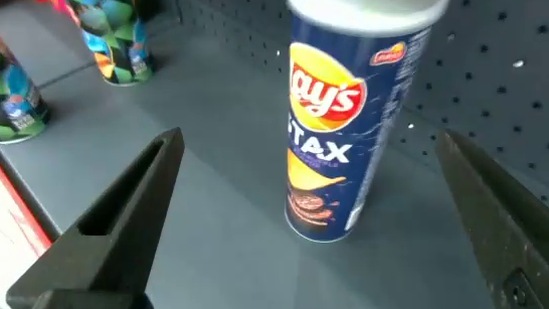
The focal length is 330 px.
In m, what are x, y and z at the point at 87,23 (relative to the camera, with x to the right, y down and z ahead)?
(-0.194, -0.137, 0.352)

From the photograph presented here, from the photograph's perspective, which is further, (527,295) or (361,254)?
(361,254)

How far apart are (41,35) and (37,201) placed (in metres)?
0.310

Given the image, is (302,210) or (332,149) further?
(302,210)

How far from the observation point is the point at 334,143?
179 mm

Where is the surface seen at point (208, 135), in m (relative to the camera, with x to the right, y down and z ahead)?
(-0.070, -0.020, 0.365)

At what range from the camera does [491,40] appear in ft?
0.791

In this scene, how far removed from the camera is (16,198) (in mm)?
315

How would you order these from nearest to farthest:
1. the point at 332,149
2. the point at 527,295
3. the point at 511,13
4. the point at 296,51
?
the point at 527,295 < the point at 296,51 < the point at 332,149 < the point at 511,13

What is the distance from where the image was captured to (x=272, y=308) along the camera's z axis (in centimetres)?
25.1

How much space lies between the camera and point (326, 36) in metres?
0.134

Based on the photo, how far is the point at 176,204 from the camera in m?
0.310

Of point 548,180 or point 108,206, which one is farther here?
point 548,180

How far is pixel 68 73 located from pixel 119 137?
0.499 feet

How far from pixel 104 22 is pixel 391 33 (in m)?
0.335

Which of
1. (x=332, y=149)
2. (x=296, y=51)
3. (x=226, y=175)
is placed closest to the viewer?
(x=296, y=51)

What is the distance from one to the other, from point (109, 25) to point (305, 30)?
30.1cm

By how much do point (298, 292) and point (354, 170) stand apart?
0.388ft

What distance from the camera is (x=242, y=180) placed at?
32.6 centimetres

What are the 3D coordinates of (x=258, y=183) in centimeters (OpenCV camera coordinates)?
(-1.4, 2.9, 32.4)

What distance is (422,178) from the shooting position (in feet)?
1.065

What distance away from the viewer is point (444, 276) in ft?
0.864

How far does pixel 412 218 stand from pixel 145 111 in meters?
0.310
